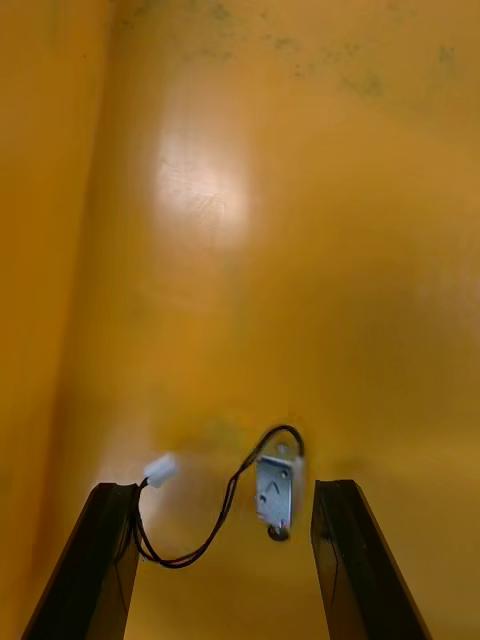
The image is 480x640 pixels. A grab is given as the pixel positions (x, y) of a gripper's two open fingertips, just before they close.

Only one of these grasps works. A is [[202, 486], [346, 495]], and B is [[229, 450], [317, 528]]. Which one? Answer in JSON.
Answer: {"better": "A", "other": "slips"}

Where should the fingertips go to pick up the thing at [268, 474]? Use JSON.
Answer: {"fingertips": [[217, 488], [330, 493]]}

